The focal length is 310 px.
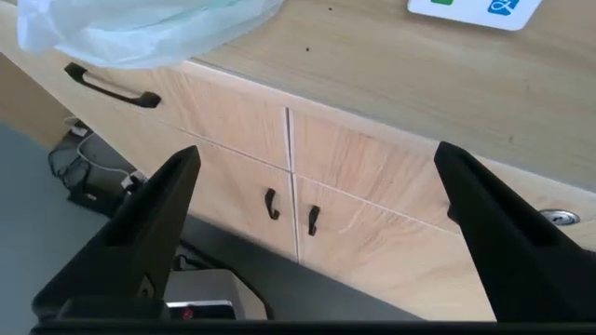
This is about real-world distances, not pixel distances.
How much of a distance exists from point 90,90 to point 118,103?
1.40 inches

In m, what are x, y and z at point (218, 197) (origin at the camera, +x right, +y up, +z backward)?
(-0.124, -0.047, -0.478)

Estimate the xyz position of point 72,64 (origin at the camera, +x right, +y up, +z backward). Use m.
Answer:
(-0.232, 0.107, -0.310)

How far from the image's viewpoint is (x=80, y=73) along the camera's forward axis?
0.31 m

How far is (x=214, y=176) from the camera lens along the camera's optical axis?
1.325 feet

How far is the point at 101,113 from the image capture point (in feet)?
1.27

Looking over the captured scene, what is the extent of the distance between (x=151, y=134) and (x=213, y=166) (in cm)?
9.1

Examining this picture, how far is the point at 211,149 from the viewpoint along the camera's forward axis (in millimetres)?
339

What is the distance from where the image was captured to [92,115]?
413mm

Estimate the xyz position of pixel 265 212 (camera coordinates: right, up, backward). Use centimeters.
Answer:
(-4.4, -6.3, -43.0)

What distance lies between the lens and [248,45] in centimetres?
24.6

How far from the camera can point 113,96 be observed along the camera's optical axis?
31.6 centimetres

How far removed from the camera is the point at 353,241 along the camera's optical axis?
1.267 ft

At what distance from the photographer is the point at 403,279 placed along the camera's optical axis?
1.426 feet
